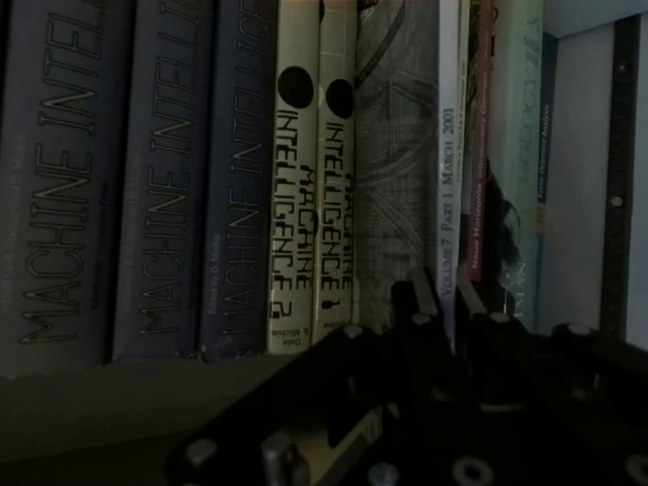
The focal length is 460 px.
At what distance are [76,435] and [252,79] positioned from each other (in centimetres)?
28.8

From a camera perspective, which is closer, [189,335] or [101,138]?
[101,138]

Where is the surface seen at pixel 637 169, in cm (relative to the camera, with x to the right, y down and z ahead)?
(22.4, -5.3, 31.9)

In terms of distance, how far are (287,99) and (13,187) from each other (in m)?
0.138

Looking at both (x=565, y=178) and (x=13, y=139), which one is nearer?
(x=13, y=139)

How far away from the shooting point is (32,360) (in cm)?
18.1

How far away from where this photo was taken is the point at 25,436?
32.9 cm

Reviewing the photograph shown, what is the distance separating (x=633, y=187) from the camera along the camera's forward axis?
1.049 feet

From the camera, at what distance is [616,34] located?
33.6cm

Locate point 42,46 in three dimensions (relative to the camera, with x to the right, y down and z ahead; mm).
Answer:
(-107, -75, 182)

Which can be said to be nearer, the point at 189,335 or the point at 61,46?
the point at 61,46

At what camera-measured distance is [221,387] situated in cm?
42.1

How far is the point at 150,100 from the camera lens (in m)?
0.211

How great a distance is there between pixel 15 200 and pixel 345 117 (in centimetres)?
17.3

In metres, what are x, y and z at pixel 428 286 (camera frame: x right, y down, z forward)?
(0.033, 0.014, 0.144)

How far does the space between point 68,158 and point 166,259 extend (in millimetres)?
58

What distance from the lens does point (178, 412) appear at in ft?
1.300

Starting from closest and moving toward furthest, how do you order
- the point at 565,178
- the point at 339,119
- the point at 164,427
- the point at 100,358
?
the point at 100,358 → the point at 339,119 → the point at 565,178 → the point at 164,427

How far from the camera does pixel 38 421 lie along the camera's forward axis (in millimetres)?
333

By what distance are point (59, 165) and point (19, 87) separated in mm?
31

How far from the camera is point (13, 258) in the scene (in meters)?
0.177

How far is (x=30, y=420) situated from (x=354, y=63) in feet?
1.064

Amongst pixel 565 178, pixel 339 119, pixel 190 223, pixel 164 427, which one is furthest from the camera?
pixel 164 427
